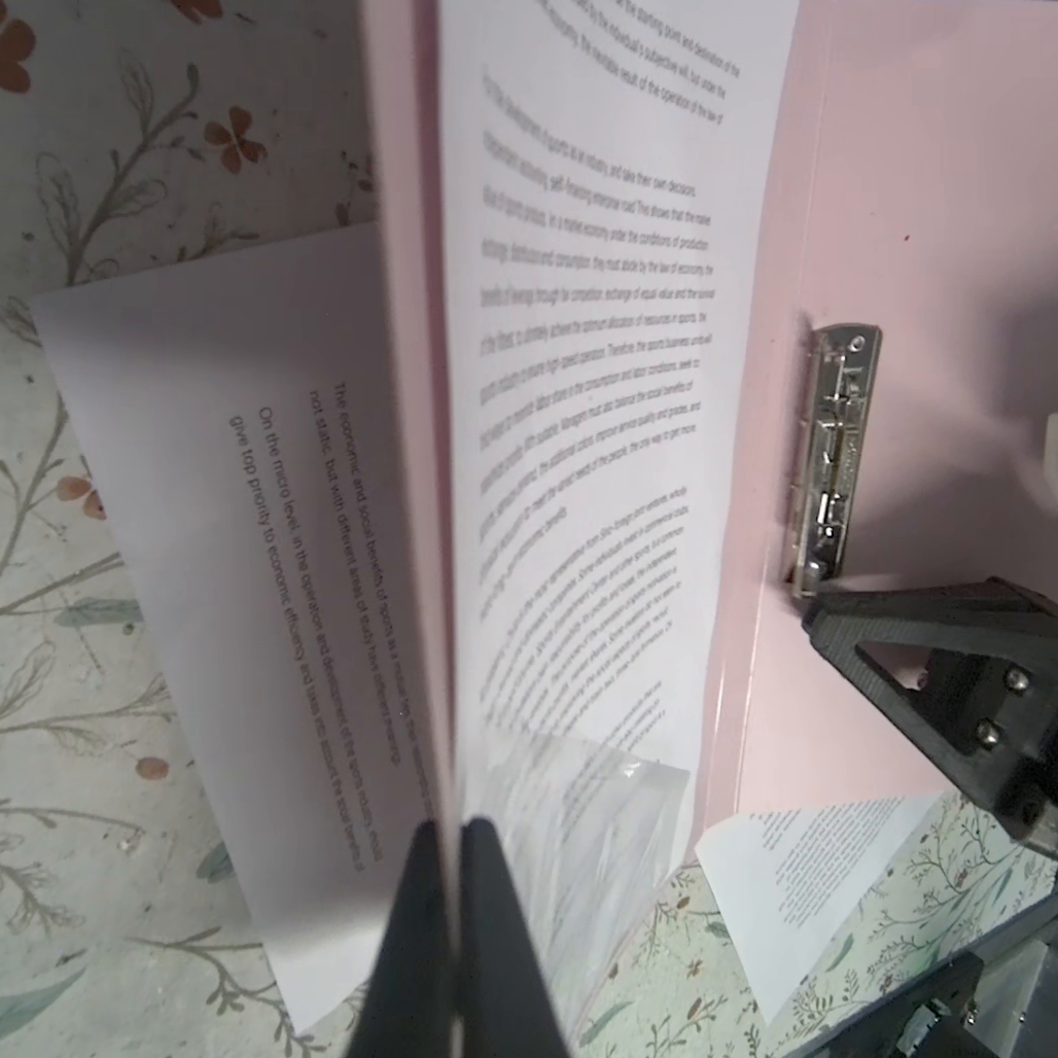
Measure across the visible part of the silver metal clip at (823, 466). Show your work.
Real span ≈ 9.7 cm
Endpoints: (801, 597), (849, 324)
Span in pixels = √((849 - 801)² + (597 - 324)²) = 277 px
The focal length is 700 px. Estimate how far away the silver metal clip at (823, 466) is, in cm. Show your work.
Distance from the camera = focal length × real span / span in pixels = 700 × 9.7 / 277 = 24.5 cm
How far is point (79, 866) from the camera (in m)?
0.167
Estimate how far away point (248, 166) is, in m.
0.151
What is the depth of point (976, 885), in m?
0.514
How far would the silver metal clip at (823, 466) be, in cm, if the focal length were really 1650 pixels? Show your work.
Distance from the camera = focal length × real span / span in pixels = 1650 × 9.7 / 277 = 57.8 cm
